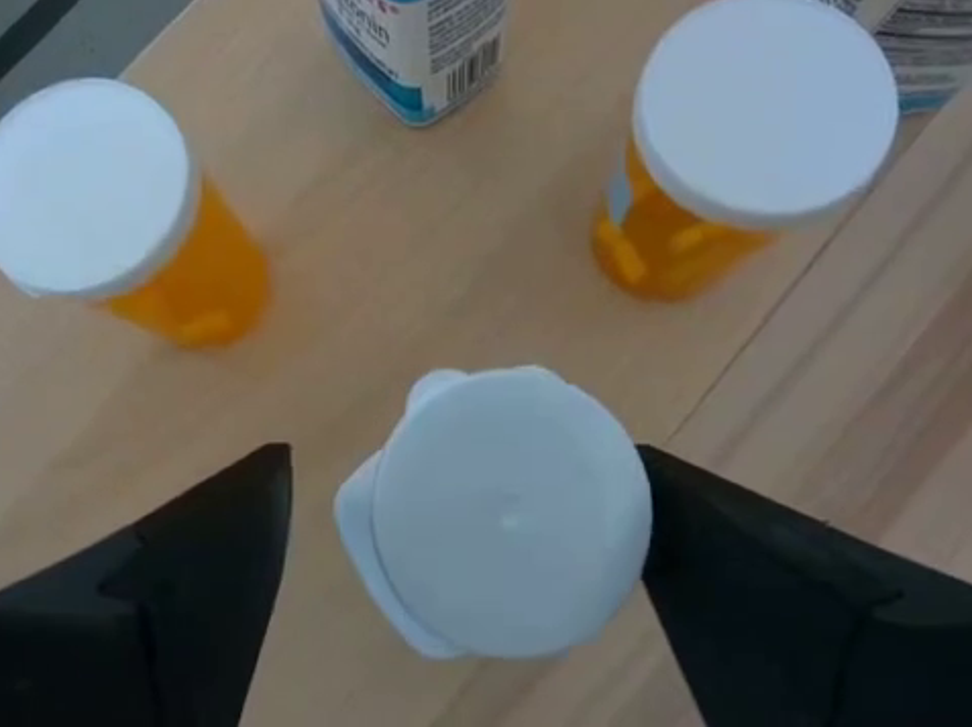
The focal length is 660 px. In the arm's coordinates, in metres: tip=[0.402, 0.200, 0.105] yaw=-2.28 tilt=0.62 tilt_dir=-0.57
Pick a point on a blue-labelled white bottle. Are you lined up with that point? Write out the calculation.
Blue-labelled white bottle: at (416, 43)
Where the gripper would land, going straight down: (471, 482)
Offset right in the image ≈ -0.011 m
Offset up in the image ≈ 0.103 m
Image right, in the arm's axes = (cos(yaw), sin(yaw)) = (cos(-2.28), sin(-2.28)) = (-0.651, -0.759)
Image up, in the arm's axes = (-sin(yaw), cos(yaw)) = (0.759, -0.651)
Move = offset right * image right + offset up * image up = -0.011 * (-0.651, -0.759) + 0.103 * (0.759, -0.651) = (0.085, -0.059) m
Target = tip + move = (0.402, 0.200) + (0.085, -0.059) = (0.487, 0.141) m
Distance to move = sqrt(0.085^2 + (-0.059)^2) = 0.103 m
Lined up (within 0.02 m)? 0.103 >= 0.02, so no
